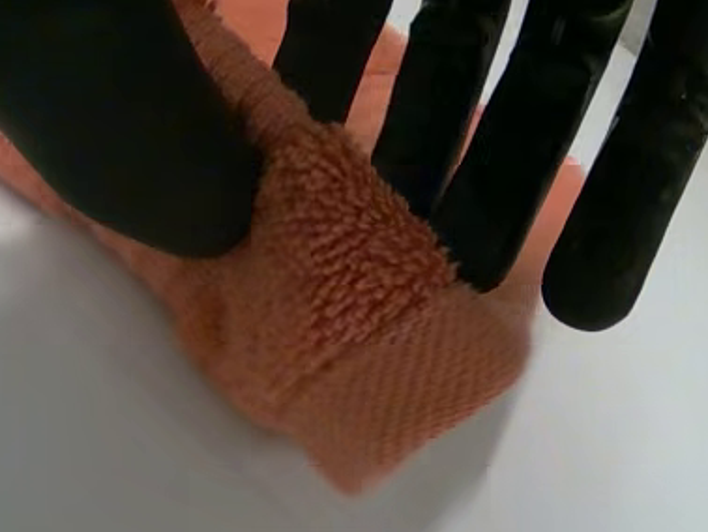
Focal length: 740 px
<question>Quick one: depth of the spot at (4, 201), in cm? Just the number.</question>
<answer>12.5</answer>
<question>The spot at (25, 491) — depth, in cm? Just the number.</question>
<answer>9.7</answer>
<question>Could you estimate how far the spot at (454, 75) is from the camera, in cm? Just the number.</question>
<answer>13.8</answer>
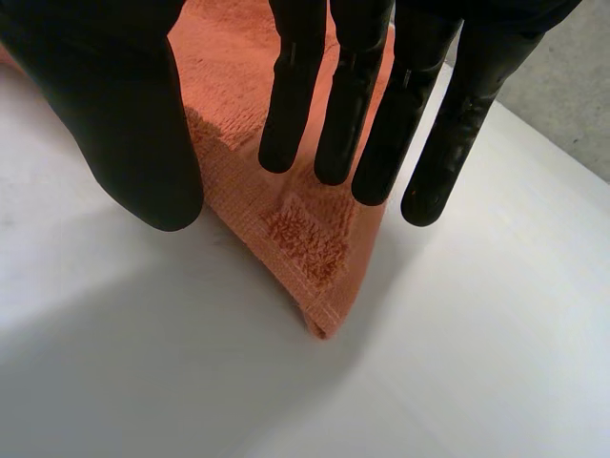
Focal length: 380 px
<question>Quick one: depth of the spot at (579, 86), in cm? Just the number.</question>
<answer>48.7</answer>
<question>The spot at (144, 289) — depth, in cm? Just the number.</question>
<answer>12.3</answer>
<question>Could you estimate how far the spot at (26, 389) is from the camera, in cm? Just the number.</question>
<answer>9.8</answer>
